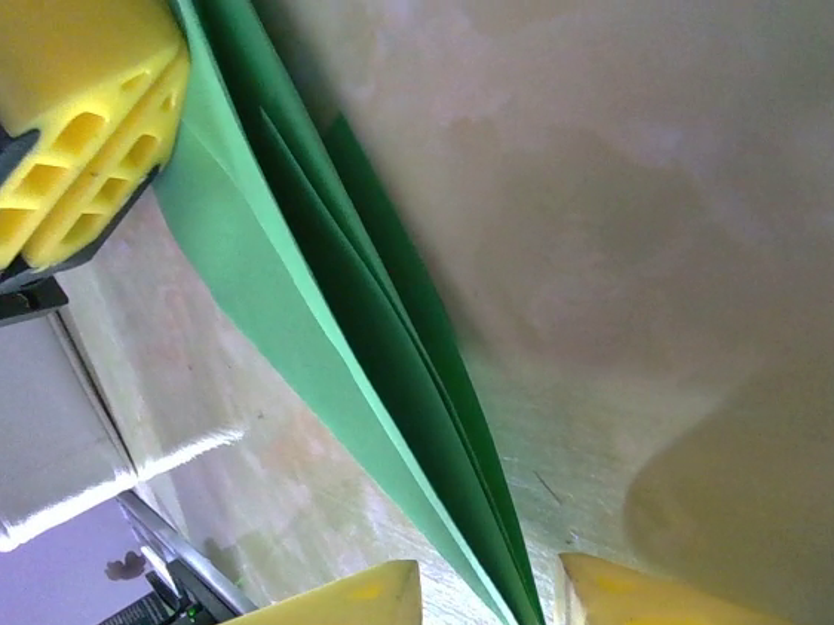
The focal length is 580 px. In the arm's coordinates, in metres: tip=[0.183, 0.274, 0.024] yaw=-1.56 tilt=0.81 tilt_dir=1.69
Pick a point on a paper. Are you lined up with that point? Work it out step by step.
Paper: pixel (339, 311)
Where the gripper would land if it went straight down: (501, 571)
Error right in the picture ≈ -0.040 m
Error up in the picture ≈ 0.034 m
Picture right, in the arm's axes = (cos(yaw), sin(yaw)) = (cos(-1.56), sin(-1.56)) = (0.011, -1.000)
Picture up, in the arm's axes = (-sin(yaw), cos(yaw)) = (1.000, 0.011)
Move = error right · picture right + error up · picture up = -0.040 · (0.011, -1.000) + 0.034 · (1.000, 0.011) = (0.034, 0.040) m
New position = tip + move = (0.183, 0.274) + (0.034, 0.040) = (0.217, 0.314) m
Distance to move = √(0.034² + 0.040²) = 0.052 m
Lined up (within 0.02 m)? 0.052 ≥ 0.02, so no
